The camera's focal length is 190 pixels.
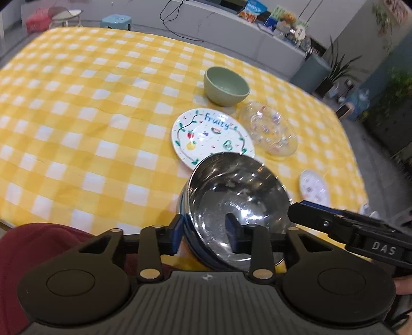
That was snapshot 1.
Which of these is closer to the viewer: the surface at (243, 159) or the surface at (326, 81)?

Closer: the surface at (243, 159)

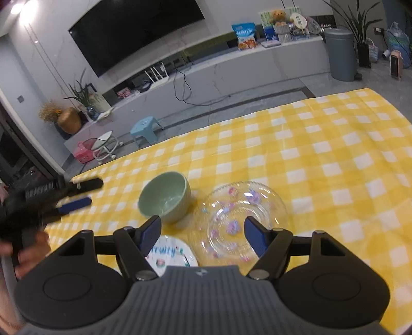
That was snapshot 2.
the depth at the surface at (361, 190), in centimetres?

I'd estimate 21.2 cm.

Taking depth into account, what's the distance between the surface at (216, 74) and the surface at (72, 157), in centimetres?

Around 223.2 cm, point to point.

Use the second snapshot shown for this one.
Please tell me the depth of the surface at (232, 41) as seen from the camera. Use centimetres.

Looks like 139.4 cm.

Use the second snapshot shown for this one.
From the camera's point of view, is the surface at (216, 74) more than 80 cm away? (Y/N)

Y

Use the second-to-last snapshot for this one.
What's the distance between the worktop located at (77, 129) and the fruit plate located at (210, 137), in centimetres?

It comes to 22.2 cm.

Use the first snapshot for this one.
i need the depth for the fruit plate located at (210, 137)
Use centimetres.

It's roughly 32.1 cm from the lens.

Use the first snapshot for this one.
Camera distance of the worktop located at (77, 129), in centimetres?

24.8 cm, roughly.

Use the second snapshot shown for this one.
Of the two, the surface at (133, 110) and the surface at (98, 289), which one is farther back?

I'd go with the surface at (133, 110).

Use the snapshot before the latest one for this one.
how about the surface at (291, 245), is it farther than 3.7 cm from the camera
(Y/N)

Y

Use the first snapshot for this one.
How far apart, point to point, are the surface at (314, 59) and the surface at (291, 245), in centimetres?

Roughly 179.7 cm in a straight line.

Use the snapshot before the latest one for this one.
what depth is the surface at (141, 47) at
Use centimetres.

About 40.5 cm.

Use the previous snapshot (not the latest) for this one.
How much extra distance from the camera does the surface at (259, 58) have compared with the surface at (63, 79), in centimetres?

About 121.9 cm.

